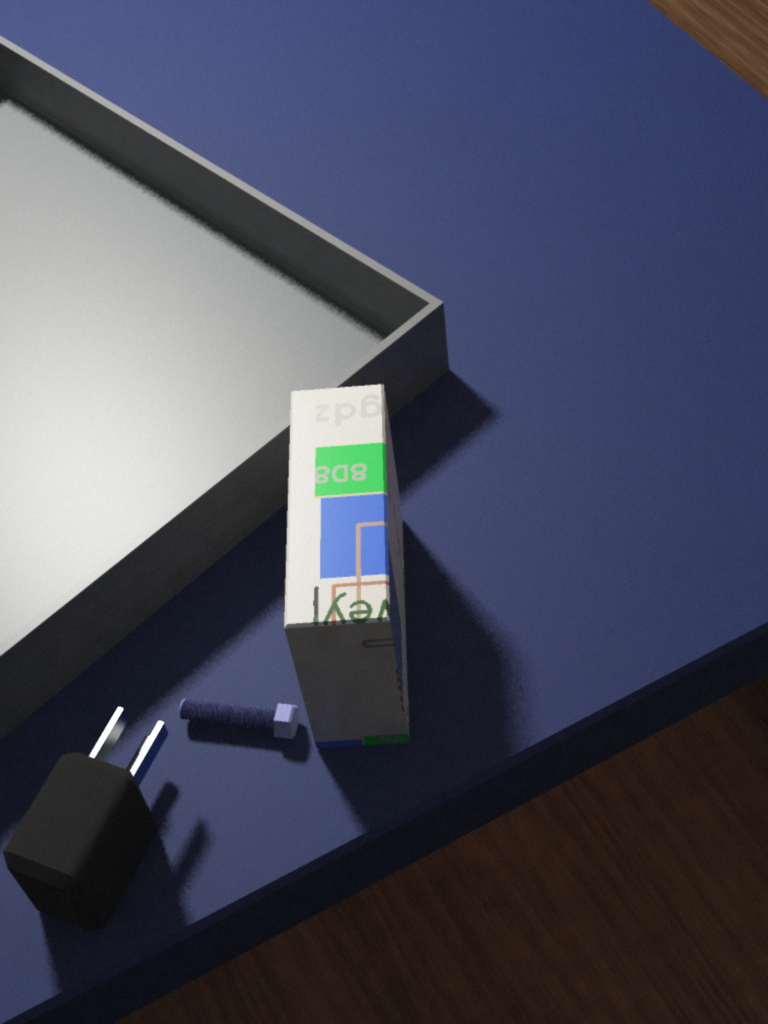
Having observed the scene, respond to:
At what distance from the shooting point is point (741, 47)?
2.547 ft

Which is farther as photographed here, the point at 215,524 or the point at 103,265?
the point at 103,265

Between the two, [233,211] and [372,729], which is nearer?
[372,729]

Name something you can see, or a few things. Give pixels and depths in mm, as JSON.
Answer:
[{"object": "bolt", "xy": [244, 716], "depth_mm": 409}]

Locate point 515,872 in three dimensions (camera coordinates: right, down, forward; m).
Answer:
(0.099, 0.270, 1.079)

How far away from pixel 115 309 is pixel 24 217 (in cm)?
7.0

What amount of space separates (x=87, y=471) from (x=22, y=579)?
1.79 inches

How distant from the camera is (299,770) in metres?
0.40

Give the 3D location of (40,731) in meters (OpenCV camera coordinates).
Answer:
(-0.100, 0.064, 0.420)

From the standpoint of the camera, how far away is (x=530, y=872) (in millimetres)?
1078

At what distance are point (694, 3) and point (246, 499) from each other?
498mm

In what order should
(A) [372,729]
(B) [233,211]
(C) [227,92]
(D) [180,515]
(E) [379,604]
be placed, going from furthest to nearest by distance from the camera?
(C) [227,92]
(B) [233,211]
(D) [180,515]
(A) [372,729]
(E) [379,604]

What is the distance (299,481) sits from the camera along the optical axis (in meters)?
0.39

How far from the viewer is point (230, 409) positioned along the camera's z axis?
1.601 ft

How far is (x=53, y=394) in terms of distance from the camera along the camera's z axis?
50.0cm

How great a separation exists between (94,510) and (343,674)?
0.426 ft

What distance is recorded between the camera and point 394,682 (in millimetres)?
380

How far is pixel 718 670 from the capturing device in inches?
16.62
